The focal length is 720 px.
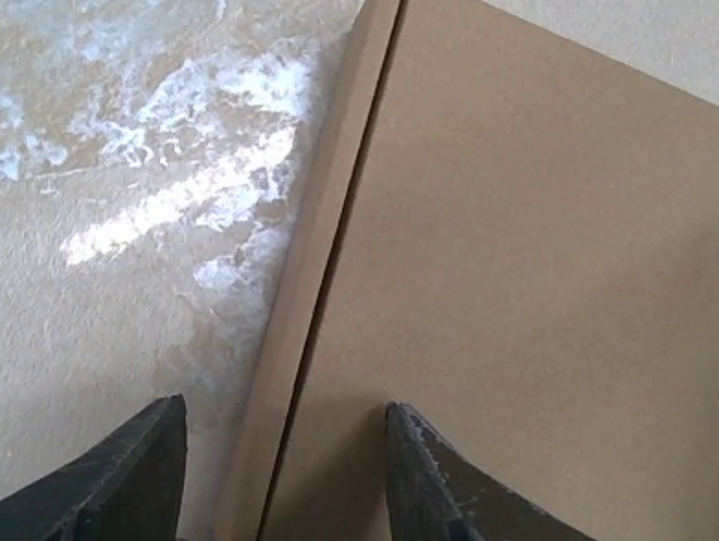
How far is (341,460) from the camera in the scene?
5.80 inches

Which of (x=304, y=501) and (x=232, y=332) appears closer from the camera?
(x=304, y=501)

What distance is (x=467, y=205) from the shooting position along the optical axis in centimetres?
16.0

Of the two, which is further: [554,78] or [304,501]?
[554,78]

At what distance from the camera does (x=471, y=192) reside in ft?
0.527

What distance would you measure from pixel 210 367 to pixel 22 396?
0.043 metres

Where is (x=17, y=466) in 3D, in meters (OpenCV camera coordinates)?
(-0.077, 0.044, 0.155)

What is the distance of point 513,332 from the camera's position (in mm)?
161

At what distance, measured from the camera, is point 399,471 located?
12.3cm

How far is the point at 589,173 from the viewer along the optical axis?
171mm

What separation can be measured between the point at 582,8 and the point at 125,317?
153mm

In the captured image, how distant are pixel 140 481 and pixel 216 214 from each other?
0.082 m

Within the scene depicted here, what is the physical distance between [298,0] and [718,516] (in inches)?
6.48

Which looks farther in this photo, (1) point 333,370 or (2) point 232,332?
(2) point 232,332

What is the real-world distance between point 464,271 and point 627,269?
0.042m

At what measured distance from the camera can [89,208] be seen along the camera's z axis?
0.540 feet

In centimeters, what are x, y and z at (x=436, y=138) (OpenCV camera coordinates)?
(1.7, -2.9, 16.0)

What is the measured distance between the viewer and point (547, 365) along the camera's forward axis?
0.535ft

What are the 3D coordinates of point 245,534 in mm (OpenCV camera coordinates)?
(-23, 53, 141)

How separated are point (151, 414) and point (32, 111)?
80 millimetres

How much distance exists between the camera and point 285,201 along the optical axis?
0.180 meters
